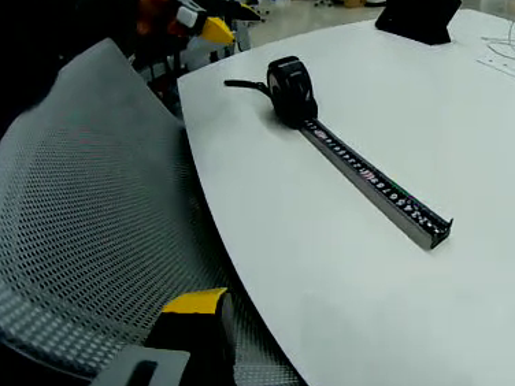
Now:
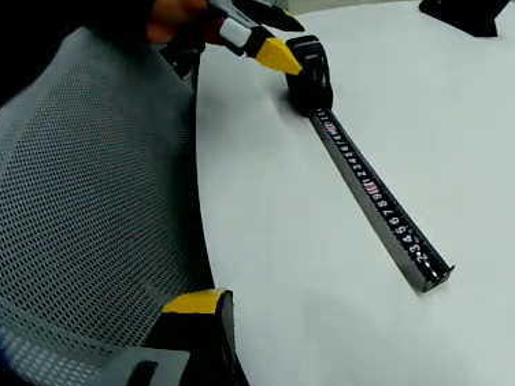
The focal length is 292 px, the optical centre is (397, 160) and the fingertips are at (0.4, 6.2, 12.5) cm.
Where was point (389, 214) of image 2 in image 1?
[390, 193]
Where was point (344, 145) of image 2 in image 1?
[337, 146]
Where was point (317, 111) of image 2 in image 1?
[304, 122]
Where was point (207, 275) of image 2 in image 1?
[228, 267]
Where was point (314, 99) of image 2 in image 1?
[300, 111]
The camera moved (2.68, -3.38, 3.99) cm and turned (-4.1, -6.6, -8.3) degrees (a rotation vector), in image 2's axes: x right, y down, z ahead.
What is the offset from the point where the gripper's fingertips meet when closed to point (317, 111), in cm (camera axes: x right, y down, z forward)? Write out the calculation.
In image 1: (304, 122)
Lens distortion: small
Corrected for the turn = (304, 122) rotated by (4.1, 6.6, 8.3) degrees = (347, 91)
Shift in x = 347 - 317 = 30 px
Pixels from centre = 347 - 397 = -50 px
Depth = (focal length * move right - pixels from centre * move ahead) / shift = (292 * 2.68 - (-50) * 3.99) / 30 = (782.56 - (-199.5)) / 30 = 982.06 / 30 = 32.7 cm
Right of the camera ≈ -9.4 cm
Down from the camera ≈ -5.7 cm
From the fingertips = (right, down, depth) - fingertips = (-9.4, -5.7, 32.7) - (0.4, 6.2, 12.5) = (-9.8, -11.9, 20.2) cm
Is that point where the fingertips would close? no
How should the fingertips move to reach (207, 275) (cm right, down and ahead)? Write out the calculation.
In image 1: (228, 267)
Lens distortion: too large to triangulate
Depth by eye ≈ 21.4 cm
Right of the camera ≈ -17.7 cm
Down from the camera ≈ 10.8 cm
From the fingertips = (right, down, depth) - fingertips = (-17.7, 10.8, 21.4) - (0.4, 6.2, 12.5) = (-18.1, 4.6, 8.9) cm
Is that point where the fingertips would close? no
